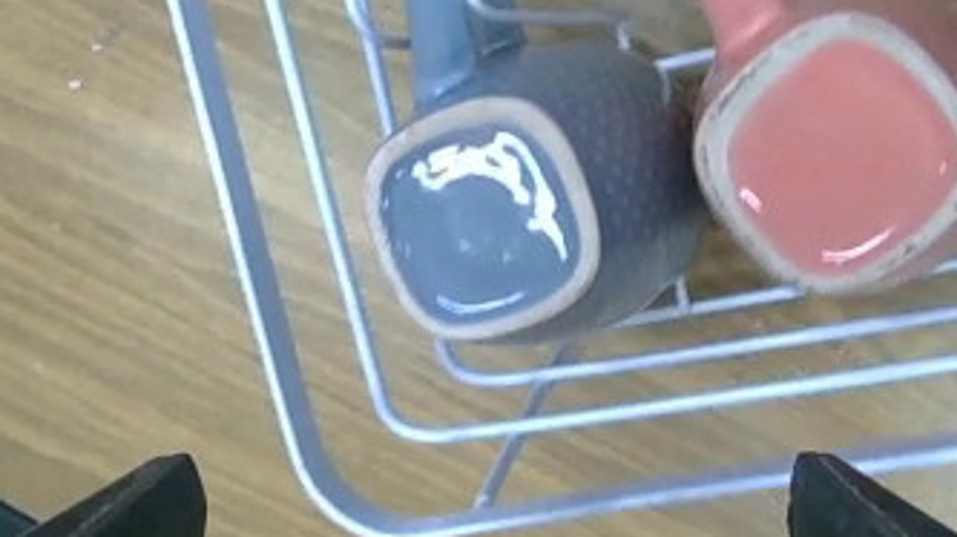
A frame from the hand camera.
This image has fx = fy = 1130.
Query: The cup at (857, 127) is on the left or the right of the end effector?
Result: right
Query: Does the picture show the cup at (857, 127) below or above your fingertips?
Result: above
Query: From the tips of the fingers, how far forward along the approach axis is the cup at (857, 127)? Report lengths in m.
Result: 0.065
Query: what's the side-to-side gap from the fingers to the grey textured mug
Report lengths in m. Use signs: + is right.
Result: +0.007
